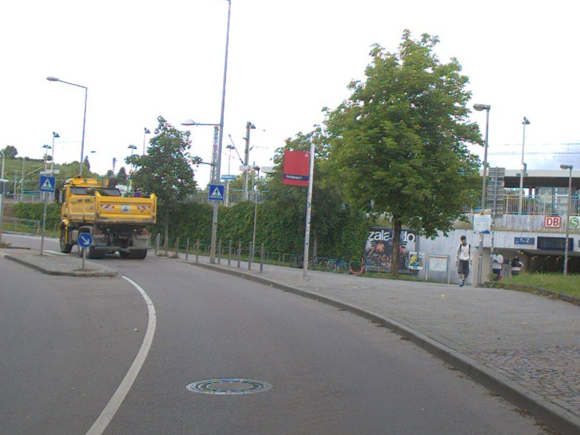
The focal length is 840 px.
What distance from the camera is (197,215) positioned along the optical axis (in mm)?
63214

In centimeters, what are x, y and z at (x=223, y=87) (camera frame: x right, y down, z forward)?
(-268, -501, 3432)

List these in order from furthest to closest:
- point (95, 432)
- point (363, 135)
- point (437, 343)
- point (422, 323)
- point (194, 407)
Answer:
point (363, 135), point (422, 323), point (437, 343), point (194, 407), point (95, 432)

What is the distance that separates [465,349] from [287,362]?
2251 millimetres

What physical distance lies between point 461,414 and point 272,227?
5229cm

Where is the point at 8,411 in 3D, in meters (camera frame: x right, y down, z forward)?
(-2.40, 1.58, 7.31)

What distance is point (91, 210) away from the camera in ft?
117

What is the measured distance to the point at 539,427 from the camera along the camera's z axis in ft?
22.2

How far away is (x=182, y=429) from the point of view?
21.9 ft

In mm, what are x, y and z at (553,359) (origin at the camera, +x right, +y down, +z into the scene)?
(3058, 1575, 9579)

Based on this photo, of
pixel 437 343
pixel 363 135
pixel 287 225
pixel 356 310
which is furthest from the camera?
pixel 287 225

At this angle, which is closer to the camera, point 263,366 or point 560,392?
point 560,392

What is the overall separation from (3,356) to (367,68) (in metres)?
30.7

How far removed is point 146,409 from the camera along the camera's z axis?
7362 mm

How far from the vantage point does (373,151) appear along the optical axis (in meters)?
35.8

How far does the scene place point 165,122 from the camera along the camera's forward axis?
61.4 metres

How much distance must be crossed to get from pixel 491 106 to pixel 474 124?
11.3m

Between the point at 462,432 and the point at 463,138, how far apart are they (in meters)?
35.3

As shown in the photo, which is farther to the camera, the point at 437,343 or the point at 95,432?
the point at 437,343

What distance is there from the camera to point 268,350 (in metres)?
10.9

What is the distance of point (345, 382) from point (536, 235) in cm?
4370

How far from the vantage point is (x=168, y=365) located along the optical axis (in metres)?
9.53

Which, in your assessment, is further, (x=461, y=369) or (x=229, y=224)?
(x=229, y=224)
